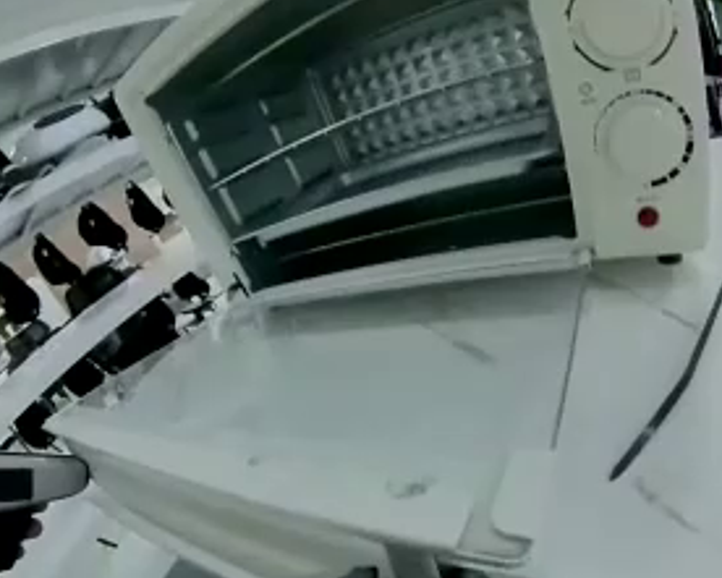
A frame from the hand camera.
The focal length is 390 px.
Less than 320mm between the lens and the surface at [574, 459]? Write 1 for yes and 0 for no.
1
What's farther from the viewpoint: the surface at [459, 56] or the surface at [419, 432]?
the surface at [459, 56]
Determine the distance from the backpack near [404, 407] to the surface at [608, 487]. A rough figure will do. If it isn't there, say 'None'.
None
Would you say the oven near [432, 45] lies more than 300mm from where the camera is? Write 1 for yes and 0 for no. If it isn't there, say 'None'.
1
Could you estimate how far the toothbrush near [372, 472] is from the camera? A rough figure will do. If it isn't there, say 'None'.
None
